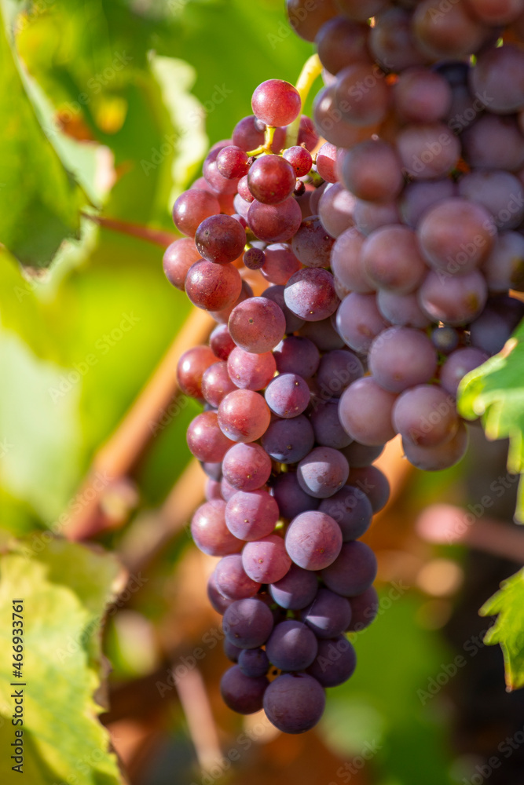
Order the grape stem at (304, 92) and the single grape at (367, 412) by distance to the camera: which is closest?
The single grape
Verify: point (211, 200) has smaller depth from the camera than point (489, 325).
Nope
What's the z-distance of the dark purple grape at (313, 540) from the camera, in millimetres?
237 mm
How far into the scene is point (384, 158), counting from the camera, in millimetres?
200 mm
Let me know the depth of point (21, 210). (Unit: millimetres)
296 mm
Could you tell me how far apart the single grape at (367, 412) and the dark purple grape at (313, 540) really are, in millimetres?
42 mm
